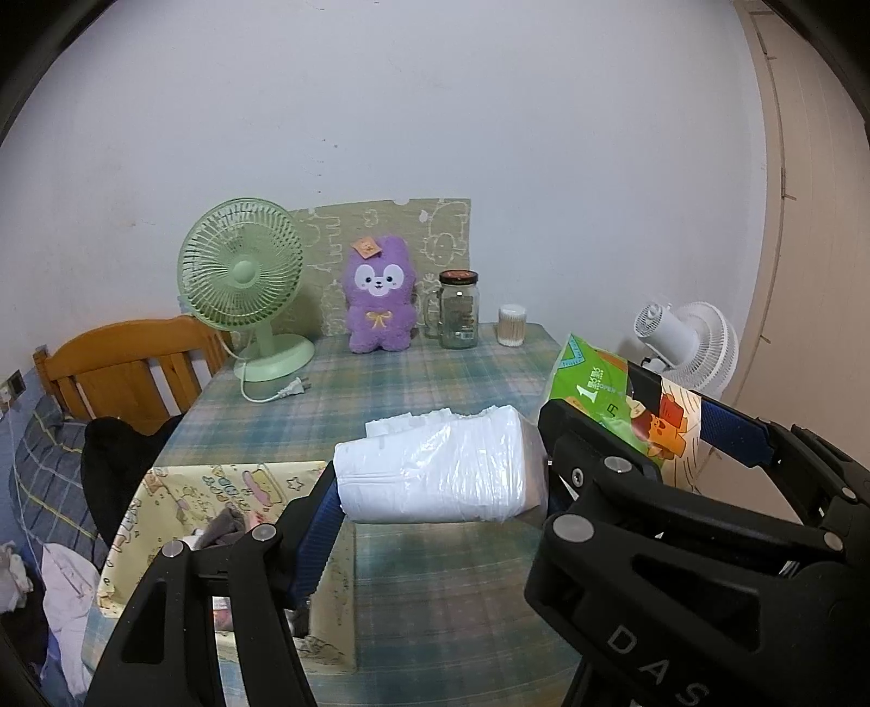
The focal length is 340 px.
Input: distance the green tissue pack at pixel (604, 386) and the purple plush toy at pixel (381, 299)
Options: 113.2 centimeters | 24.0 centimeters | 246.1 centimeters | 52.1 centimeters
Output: 52.1 centimeters
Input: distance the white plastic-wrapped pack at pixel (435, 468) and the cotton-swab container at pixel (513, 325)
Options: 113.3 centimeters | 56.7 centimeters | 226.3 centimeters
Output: 56.7 centimeters
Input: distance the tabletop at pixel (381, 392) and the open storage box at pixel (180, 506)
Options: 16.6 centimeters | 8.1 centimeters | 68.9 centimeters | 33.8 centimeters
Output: 33.8 centimeters
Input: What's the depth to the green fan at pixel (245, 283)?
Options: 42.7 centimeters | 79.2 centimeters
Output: 42.7 centimeters
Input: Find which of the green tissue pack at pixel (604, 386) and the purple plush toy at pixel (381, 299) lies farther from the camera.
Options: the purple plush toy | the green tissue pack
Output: the purple plush toy
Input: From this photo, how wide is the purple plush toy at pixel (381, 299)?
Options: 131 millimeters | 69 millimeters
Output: 131 millimeters
